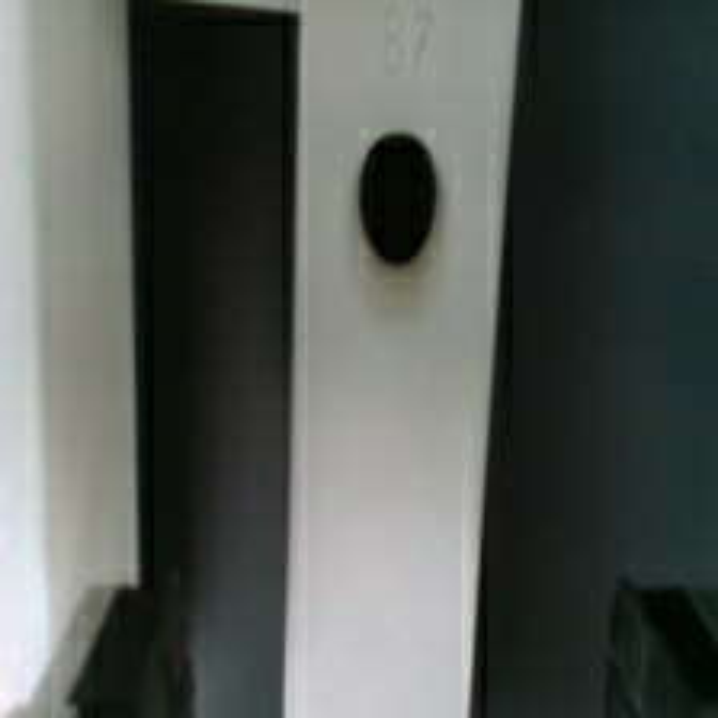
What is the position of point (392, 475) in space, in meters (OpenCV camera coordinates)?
(0.004, 0.011, 0.078)

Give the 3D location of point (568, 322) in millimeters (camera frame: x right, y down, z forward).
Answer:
(42, -4, 103)

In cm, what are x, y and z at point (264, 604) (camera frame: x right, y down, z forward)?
(-2.3, 3.2, 11.5)

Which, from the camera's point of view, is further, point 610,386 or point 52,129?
point 610,386

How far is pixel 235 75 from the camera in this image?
0.100 meters

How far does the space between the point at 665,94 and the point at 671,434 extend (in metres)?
0.039

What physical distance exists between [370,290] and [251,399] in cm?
4.3

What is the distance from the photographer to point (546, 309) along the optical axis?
10.3cm

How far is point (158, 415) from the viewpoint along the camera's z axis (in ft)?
0.361

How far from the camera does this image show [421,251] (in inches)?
3.98

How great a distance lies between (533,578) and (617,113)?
56 millimetres

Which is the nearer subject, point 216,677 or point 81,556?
point 81,556

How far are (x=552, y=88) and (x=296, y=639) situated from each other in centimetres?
7.4

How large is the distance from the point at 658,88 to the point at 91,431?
0.350 feet

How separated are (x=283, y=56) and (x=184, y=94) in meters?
0.020

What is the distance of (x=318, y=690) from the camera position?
0.274ft

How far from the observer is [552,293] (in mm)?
103

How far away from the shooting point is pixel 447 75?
70 mm

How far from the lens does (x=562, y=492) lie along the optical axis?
108 millimetres

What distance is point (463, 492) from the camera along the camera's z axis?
0.256 feet

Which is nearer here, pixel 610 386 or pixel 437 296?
pixel 437 296
